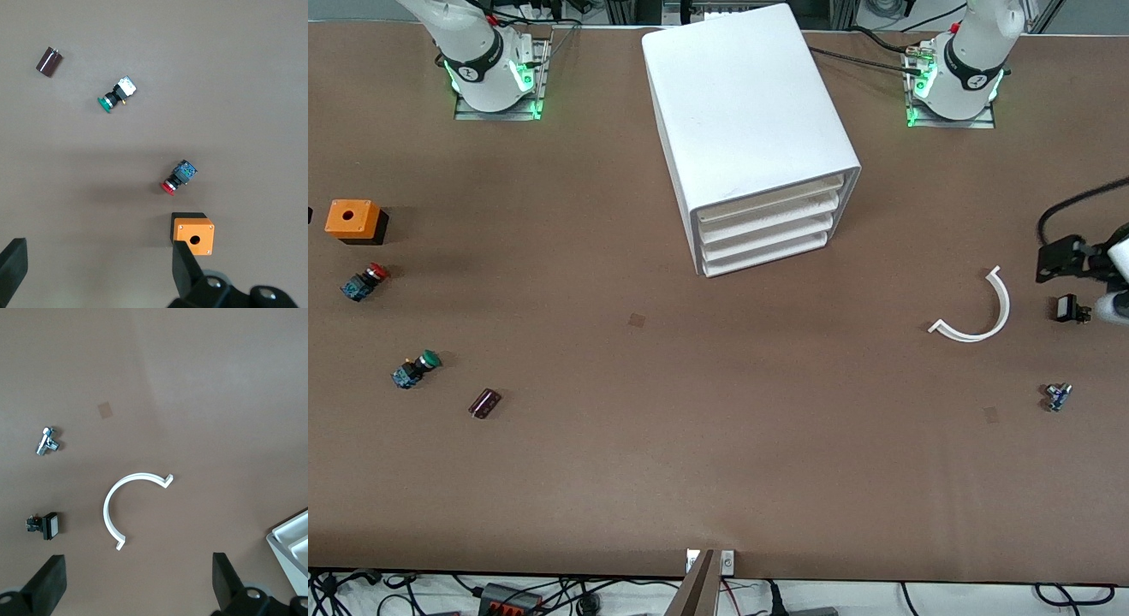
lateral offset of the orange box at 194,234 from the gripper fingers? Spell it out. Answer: right: seventeen centimetres
